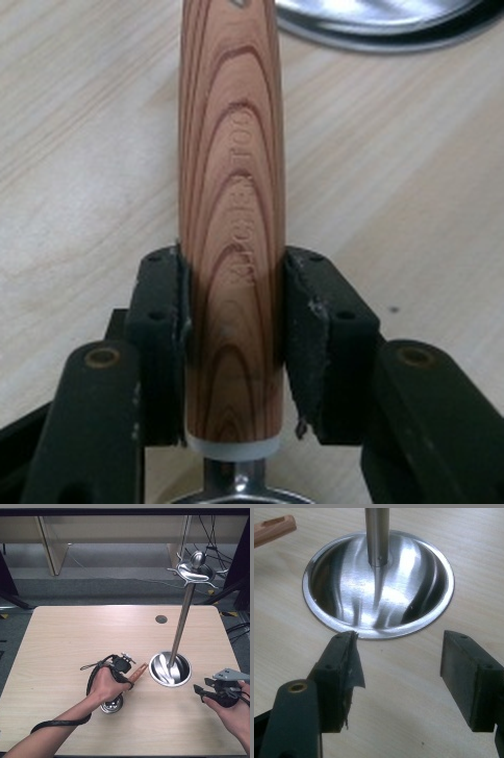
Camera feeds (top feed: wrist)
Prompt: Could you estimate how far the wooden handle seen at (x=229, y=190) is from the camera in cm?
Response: 7.7 centimetres

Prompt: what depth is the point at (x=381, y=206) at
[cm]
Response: 14.5 centimetres

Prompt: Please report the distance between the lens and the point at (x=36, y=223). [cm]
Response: 11.9 centimetres

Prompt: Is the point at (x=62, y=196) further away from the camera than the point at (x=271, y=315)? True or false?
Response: true

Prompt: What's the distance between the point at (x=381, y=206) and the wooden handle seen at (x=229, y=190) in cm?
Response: 8.0 centimetres

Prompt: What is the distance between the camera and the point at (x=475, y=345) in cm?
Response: 14.5 centimetres

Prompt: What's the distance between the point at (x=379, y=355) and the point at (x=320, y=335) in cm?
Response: 0.8 centimetres

